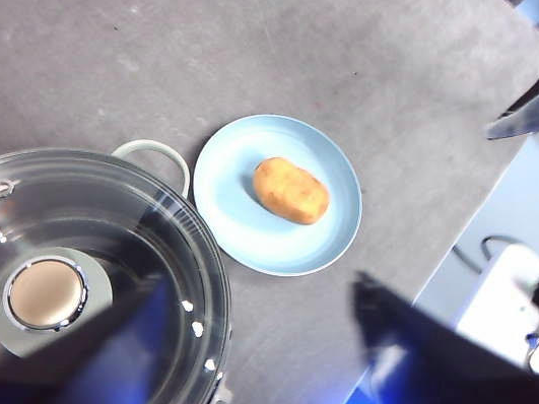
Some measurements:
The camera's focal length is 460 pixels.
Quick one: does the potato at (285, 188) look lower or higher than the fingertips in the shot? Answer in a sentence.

The potato at (285, 188) is higher in the shot.

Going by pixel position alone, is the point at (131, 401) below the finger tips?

Yes.

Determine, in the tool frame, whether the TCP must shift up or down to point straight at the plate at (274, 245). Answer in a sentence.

It's down in the gripper's frame.

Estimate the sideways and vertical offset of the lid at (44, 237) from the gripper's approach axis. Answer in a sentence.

It's 175 millimetres left and 94 millimetres down.

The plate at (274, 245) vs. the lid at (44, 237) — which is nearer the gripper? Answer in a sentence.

Pretty sure it's the lid.

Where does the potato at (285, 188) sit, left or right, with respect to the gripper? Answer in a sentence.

Pretty sure it's right.

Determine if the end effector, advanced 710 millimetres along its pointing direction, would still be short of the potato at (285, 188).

No.

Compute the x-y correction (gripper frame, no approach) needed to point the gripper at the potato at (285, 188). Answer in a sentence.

It's 30 millimetres right and 97 millimetres down.

